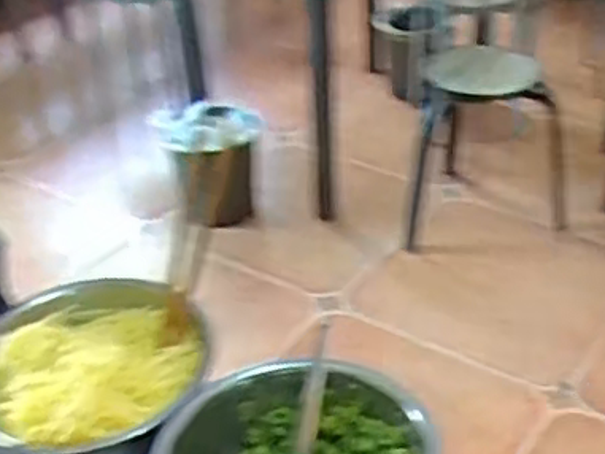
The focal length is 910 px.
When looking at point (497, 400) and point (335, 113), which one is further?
point (335, 113)

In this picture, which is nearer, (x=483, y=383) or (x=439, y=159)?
(x=483, y=383)

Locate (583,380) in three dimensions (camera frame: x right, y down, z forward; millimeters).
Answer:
(614, 335, 1927)

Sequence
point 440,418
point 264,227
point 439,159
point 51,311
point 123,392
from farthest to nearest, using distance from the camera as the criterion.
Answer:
point 439,159
point 264,227
point 440,418
point 51,311
point 123,392

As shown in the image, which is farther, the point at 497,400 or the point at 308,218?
the point at 308,218

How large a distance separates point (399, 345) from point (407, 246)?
40.1cm

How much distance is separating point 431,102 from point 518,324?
63.9 cm

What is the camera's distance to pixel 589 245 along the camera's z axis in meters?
2.343

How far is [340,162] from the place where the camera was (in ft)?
8.677

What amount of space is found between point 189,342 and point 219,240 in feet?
5.110

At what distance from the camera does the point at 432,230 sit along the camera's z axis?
8.040 feet

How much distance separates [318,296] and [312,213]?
0.308 metres

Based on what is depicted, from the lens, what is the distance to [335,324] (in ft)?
7.055

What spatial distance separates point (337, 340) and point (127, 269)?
0.693 metres

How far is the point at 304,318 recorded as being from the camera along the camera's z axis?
87.85 inches

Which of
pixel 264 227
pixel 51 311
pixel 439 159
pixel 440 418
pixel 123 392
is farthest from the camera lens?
pixel 439 159

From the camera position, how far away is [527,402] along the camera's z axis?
1896 millimetres

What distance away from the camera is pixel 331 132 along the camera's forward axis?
276.1cm

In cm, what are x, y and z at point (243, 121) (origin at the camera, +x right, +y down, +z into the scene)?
(-16.0, -29.1, 255.0)

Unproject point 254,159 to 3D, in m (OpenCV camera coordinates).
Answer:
(-0.131, -0.187, 2.562)

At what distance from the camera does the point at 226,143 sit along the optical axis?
100.56 inches

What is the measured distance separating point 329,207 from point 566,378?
2.829 ft

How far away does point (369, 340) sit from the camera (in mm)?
2116
